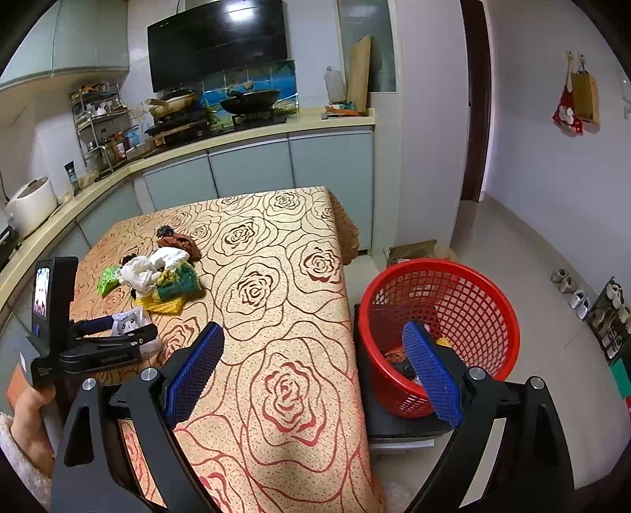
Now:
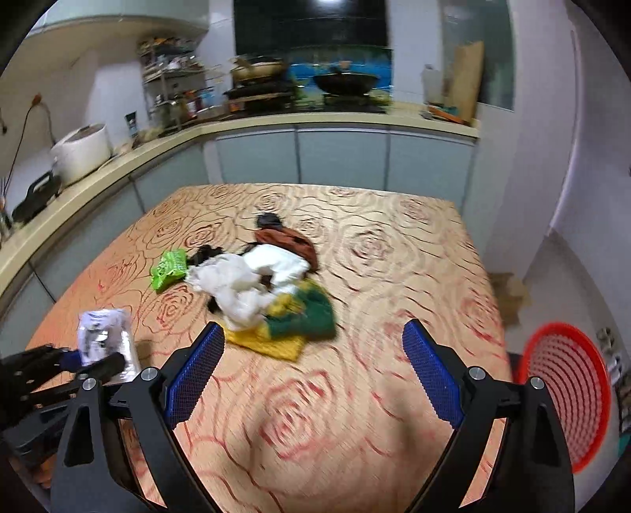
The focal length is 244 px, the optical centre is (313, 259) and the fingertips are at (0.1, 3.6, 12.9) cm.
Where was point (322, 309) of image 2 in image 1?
[188, 276]
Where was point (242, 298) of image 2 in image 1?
[141, 275]
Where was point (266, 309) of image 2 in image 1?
[155, 281]
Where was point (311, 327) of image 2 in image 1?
[183, 289]
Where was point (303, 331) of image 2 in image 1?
[180, 292]
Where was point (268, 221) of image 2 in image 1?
[163, 232]
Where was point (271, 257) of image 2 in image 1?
[164, 253]
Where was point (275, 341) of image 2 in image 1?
[165, 302]
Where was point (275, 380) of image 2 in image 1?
[167, 327]
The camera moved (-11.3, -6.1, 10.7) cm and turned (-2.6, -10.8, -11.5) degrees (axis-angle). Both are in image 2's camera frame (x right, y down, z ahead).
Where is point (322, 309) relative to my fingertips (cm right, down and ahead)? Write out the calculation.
Match in image 1: (188, 276)
Lens distortion: too large to triangulate
Estimated depth ~ 20.5 cm
Right of the camera = (x - centre x) * depth / focal length = (322 - 313) * 20.5 / 244 = 0.8 cm
Down from the camera = (y - centre y) * depth / focal length = (309 - 259) * 20.5 / 244 = 4.2 cm
Offset = (right, down, depth) - fingertips = (0.8, 4.2, 20.5) - (0.1, 3.6, 12.9) = (0.7, 0.6, 7.6) cm
Between the fingers? no
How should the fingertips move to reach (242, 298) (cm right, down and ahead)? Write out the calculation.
Match in image 1: (141, 275)
Lens distortion: too large to triangulate
Estimated depth ~ 17.8 cm
Right of the camera ~ -5.4 cm
Down from the camera ~ 2.9 cm
Offset = (right, down, depth) - fingertips = (-5.4, 2.9, 17.8) - (0.1, 3.6, 12.9) = (-5.5, -0.7, 4.9) cm
Between the fingers? no
